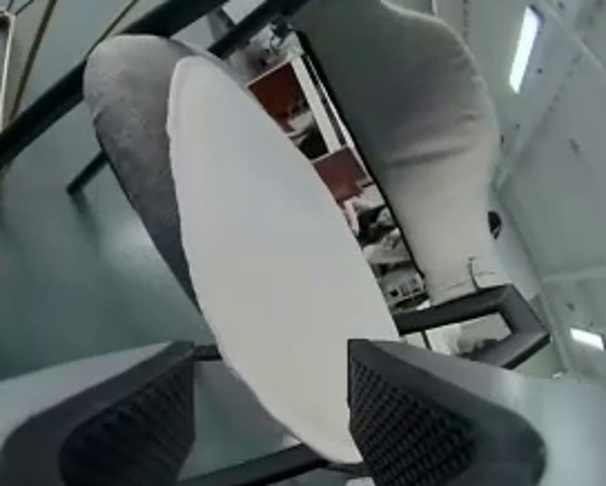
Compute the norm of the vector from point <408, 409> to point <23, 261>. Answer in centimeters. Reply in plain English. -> ~59.7 cm
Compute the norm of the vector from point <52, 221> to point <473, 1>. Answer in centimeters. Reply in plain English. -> ~506.1 cm
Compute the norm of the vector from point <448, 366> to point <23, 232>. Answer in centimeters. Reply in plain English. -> ~62.3 cm
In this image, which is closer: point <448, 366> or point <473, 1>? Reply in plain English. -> Point <448, 366> sits closer.
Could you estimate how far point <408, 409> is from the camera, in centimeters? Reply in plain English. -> It's about 7.2 cm away.
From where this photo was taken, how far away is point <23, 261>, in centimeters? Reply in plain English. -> I'd estimate 44.3 cm.
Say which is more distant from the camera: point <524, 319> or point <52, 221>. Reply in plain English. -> Point <52, 221> is deeper.
